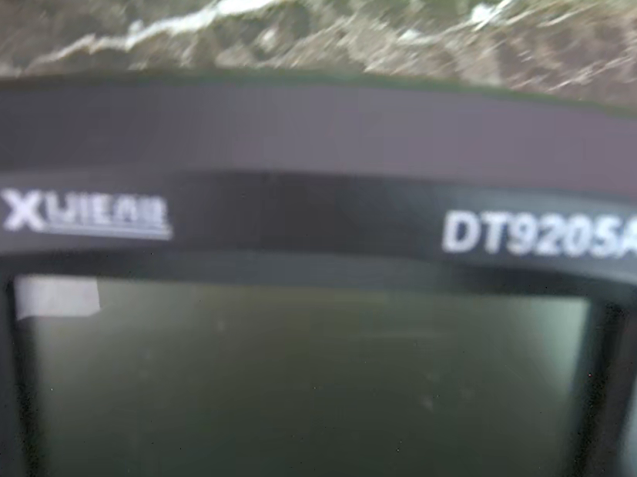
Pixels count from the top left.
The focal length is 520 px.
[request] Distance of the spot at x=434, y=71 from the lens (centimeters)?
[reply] 21 centimeters
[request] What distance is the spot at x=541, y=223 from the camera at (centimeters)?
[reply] 5 centimeters
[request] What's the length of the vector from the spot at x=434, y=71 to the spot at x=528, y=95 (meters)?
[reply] 0.17 meters
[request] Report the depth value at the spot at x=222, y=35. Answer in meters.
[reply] 0.19 meters
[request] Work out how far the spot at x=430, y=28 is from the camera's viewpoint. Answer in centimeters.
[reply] 21 centimeters
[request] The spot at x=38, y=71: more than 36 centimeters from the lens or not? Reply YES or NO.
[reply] NO
